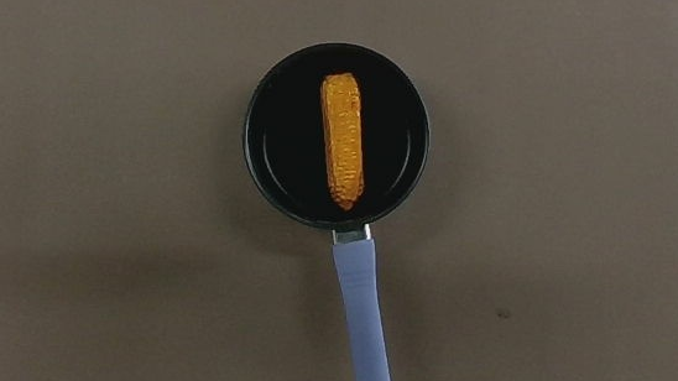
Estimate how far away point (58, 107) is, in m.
0.88
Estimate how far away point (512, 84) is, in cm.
88.3
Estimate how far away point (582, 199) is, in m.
0.87
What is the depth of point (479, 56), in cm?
88.6
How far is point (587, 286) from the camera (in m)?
0.86
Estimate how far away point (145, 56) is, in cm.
88.3
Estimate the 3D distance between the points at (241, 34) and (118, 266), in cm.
26.7
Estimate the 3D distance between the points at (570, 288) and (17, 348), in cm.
55.4
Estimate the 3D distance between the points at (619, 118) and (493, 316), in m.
0.24
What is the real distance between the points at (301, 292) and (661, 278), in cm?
36.4
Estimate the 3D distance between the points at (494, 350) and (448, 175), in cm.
18.0
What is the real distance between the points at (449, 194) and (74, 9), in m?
0.43
